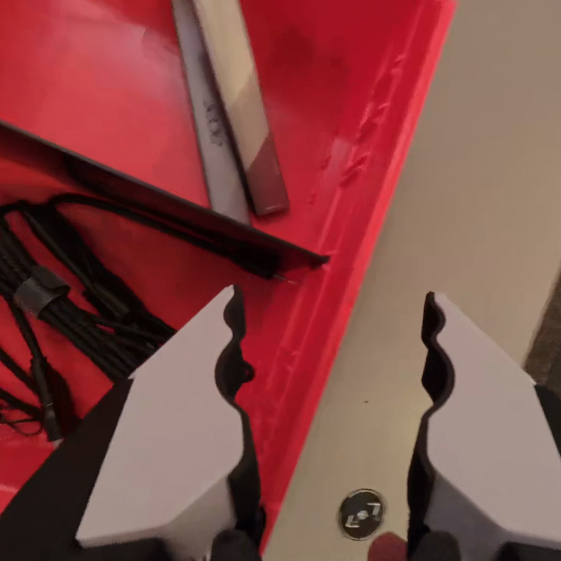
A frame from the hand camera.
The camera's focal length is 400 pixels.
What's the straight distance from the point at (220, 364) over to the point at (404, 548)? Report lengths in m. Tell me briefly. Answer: Measured in 3D, the distance from the point at (220, 364) to the point at (404, 548) is 0.217 meters.
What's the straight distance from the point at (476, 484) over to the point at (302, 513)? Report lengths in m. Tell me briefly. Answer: Measured in 3D, the distance from the point at (476, 484) to the point at (302, 513) is 0.211 meters.
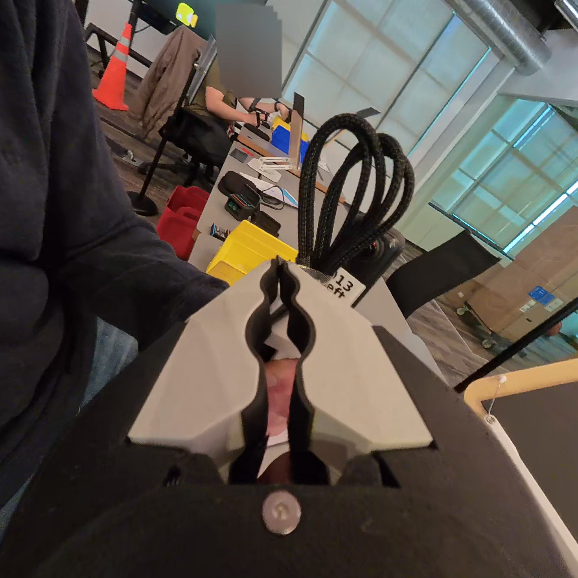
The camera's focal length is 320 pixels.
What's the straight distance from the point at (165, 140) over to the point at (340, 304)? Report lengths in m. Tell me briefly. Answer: Measured in 3D, the distance from the point at (165, 140) to the point at (340, 304) is 2.110 meters.
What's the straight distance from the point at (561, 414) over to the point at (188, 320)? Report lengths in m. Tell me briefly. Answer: Measured in 3D, the distance from the point at (561, 414) to the point at (188, 320) is 0.550 meters.
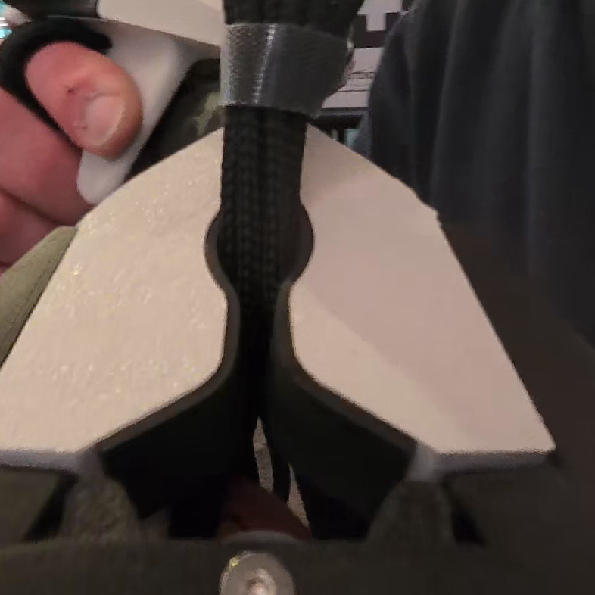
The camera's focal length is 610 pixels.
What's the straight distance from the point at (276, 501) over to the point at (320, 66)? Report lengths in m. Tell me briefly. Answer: Measured in 3D, the distance from the point at (276, 501) to the point at (320, 66) is 0.072 meters.
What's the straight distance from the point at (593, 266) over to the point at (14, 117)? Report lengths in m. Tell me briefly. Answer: Measured in 3D, the distance from the point at (593, 266) to the point at (14, 117) is 0.231 meters.
